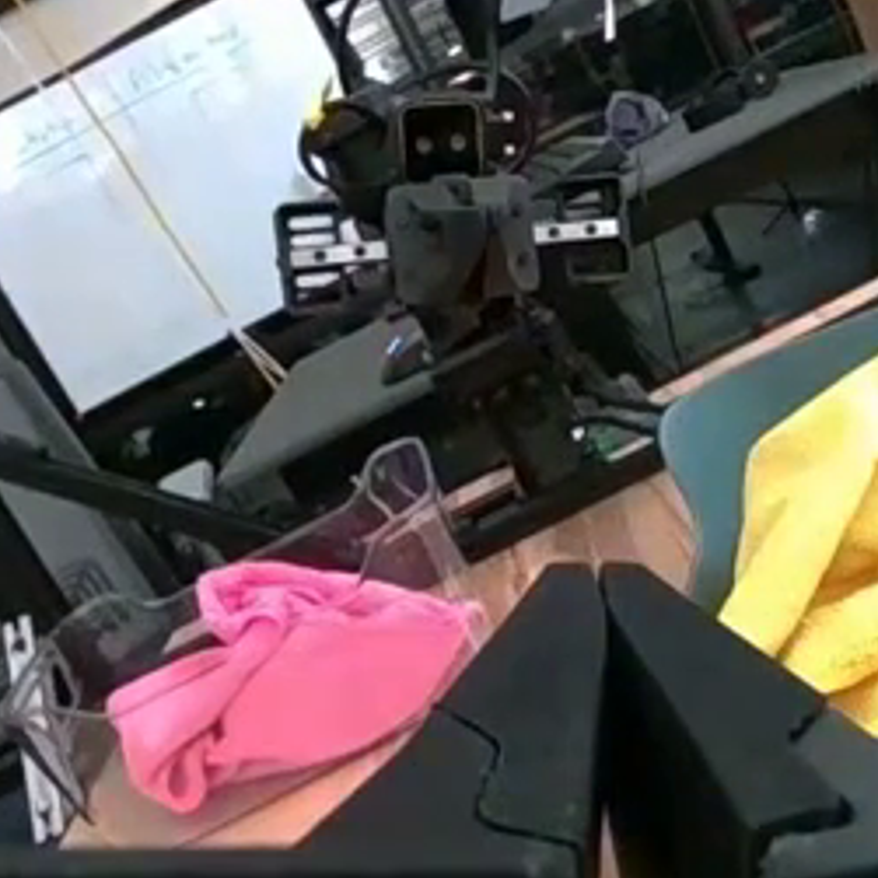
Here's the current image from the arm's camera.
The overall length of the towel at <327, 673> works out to 7.4 inches.
